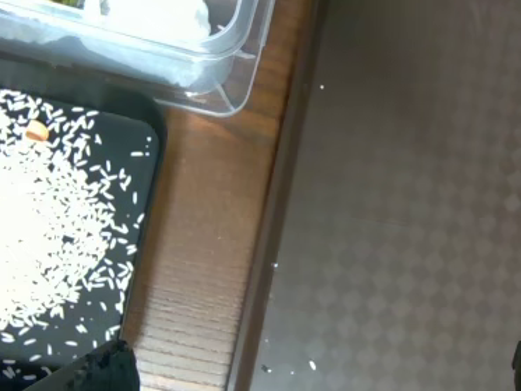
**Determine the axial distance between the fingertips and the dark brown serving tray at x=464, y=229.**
21.4 centimeters

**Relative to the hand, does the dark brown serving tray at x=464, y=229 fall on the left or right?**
right

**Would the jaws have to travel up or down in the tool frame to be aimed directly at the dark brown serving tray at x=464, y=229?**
down

